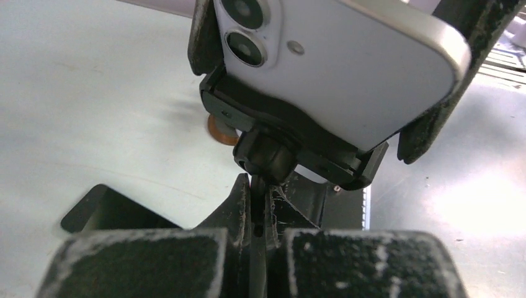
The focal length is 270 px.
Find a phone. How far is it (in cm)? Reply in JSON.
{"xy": [362, 60], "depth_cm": 6.7}
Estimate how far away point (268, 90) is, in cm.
10.0
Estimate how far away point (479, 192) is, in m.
0.43
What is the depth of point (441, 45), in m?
0.05
